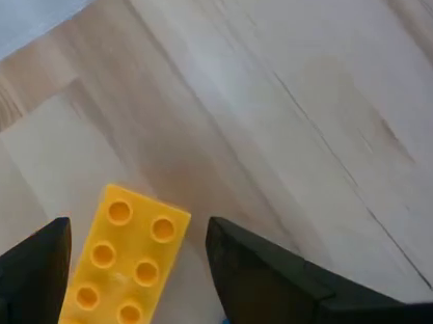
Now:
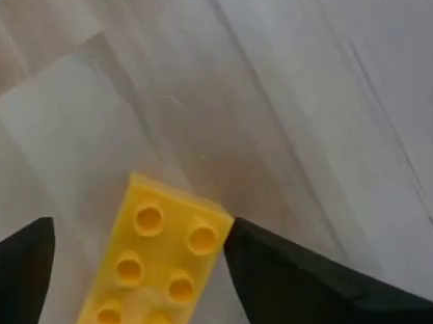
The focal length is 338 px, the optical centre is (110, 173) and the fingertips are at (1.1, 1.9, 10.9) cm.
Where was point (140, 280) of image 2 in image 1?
[112, 263]
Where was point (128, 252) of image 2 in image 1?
[99, 242]
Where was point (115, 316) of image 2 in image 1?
[92, 294]
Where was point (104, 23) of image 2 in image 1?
[78, 71]
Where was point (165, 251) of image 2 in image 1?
[133, 240]
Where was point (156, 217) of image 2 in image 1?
[125, 210]
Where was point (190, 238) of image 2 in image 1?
[153, 228]
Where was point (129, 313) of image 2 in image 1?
[103, 292]
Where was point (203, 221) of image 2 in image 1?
[162, 214]
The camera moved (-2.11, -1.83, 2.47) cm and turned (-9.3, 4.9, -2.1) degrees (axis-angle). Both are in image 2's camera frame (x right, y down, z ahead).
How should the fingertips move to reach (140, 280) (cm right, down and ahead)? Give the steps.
In image 1: (112, 263)
Lens distortion: small
Without the rotation = (112, 263) rotated by (9.3, -4.9, 2.1) degrees = (81, 206)
Disparity in y = 206 - 280 = -74 px
Pixels from centre = 206 - 173 = 33 px
Depth = (focal length * move down - pixels from centre * move ahead) / disparity = (338 * (-1.83) - 33 * 2.47) / (-74) = (-618.54 - 81.51) / (-74) = -700.05 / (-74) = 9.5 cm
Right of the camera = (x - centre x) * depth / focal length = (140 - 110) * 9.5 / 338 = 0.8 cm
Down from the camera = (y - centre y) * depth / focal length = (280 - 173) * 9.5 / 338 = 3.0 cm
From the fingertips = (right, down, depth) - fingertips = (0.8, 3.0, 9.5) - (1.1, 1.9, 10.9) = (-0.3, 1.1, -1.4) cm
Is that point where the fingertips would close? yes
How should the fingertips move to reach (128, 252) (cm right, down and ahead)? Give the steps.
In image 1: (99, 242)
Lens distortion: small
Without the rotation = (99, 242) rotated by (9.3, -4.9, 2.1) degrees = (69, 185)
Disparity in y = 185 - 252 = -67 px
Pixels from centre = 185 - 173 = 12 px
Depth = (focal length * move down - pixels from centre * move ahead) / disparity = (338 * (-1.83) - 12 * 2.47) / (-67) = (-618.54 - 29.64) / (-67) = -648.18 / (-67) = 9.7 cm
Right of the camera = (x - centre x) * depth / focal length = (128 - 110) * 9.7 / 338 = 0.5 cm
Down from the camera = (y - centre y) * depth / focal length = (252 - 173) * 9.7 / 338 = 2.3 cm
From the fingertips = (right, down, depth) - fingertips = (0.5, 2.3, 9.7) - (1.1, 1.9, 10.9) = (-0.6, 0.4, -1.2) cm
Is that point where the fingertips would close? yes
